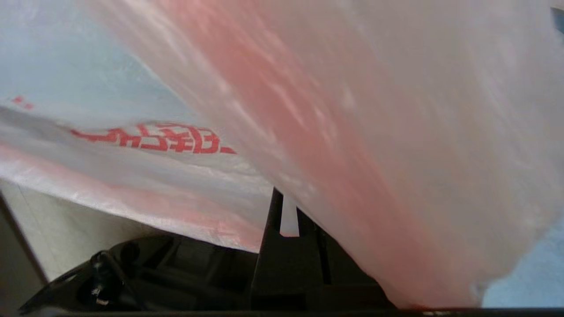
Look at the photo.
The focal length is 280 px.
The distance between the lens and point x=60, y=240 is 71.7 cm.
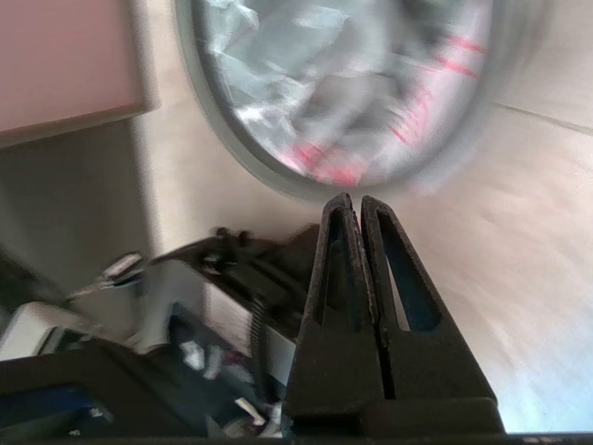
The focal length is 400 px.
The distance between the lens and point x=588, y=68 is 36.8 cm.
